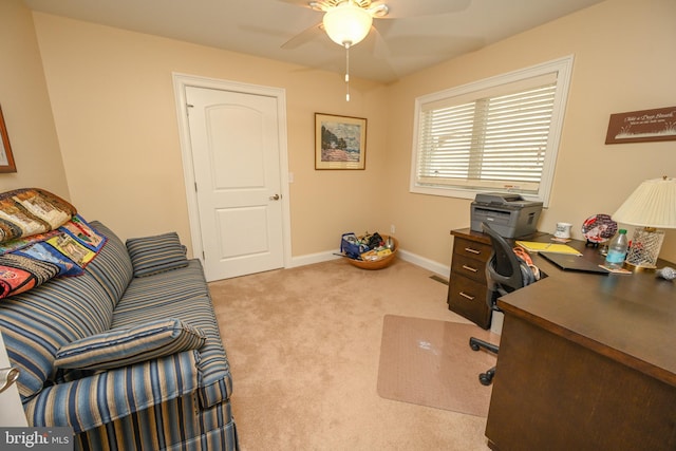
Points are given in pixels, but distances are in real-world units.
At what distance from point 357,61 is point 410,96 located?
833mm

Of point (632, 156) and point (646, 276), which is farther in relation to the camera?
point (632, 156)

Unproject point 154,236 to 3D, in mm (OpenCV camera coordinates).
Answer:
(-1618, 93, 2352)

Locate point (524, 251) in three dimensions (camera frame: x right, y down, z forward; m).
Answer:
(1.14, 0.16, 1.63)

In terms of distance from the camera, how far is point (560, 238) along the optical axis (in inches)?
78.8

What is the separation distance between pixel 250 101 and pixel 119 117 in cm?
115

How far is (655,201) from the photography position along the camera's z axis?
1.25 metres

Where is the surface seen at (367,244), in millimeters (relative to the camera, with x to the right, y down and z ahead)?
(372, 244, 3412)

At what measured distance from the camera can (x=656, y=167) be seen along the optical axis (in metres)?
1.66

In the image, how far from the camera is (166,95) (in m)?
2.44

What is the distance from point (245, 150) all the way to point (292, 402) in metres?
2.36

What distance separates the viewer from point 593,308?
98cm

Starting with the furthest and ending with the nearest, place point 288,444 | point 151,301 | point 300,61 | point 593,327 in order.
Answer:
point 300,61 > point 151,301 > point 288,444 > point 593,327

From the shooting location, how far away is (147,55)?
7.60 feet

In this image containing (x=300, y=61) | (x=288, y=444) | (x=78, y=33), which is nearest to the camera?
(x=288, y=444)

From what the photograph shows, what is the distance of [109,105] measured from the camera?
7.41 feet

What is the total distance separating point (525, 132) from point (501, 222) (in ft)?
2.91

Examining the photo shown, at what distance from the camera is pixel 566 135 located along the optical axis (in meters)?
2.04

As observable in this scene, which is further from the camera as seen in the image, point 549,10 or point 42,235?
point 549,10

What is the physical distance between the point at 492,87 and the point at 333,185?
6.37 feet

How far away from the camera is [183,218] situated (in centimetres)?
270

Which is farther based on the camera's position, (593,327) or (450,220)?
(450,220)

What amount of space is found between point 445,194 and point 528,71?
1.27 metres
